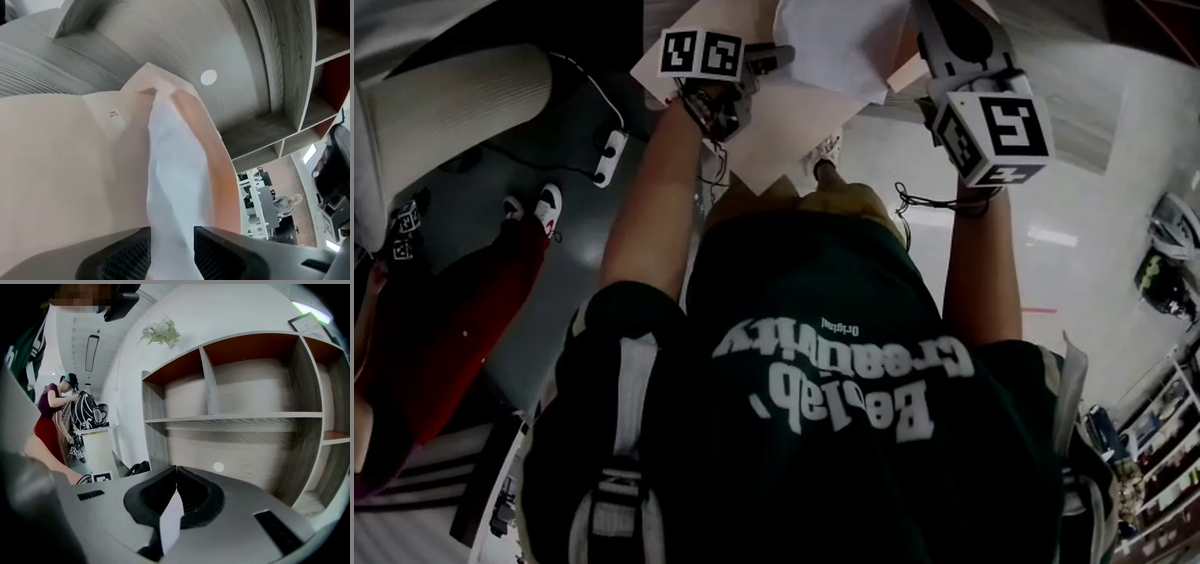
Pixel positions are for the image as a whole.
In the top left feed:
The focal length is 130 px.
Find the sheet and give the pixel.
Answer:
(175, 172)

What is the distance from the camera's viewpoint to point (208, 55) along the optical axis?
30.9 centimetres

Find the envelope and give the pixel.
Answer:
[12, 179]

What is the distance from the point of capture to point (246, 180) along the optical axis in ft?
8.60

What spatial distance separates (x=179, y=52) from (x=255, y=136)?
43.1cm

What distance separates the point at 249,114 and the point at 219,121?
134 millimetres

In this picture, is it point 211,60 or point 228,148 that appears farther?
point 228,148

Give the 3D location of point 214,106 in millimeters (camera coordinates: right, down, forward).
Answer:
(140, -122, 454)

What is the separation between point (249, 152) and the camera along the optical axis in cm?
49.2

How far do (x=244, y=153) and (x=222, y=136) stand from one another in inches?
4.98

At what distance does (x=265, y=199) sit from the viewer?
205.4cm

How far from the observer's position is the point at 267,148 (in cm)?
66.5

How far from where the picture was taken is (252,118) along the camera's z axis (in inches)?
20.46

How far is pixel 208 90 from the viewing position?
39.6cm

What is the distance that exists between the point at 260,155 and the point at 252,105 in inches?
14.98

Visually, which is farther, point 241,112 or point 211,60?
point 241,112

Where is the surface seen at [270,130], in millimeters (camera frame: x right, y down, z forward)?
(394, -56, 471)

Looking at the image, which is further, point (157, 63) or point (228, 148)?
point (228, 148)

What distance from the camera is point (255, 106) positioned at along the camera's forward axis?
1.526ft
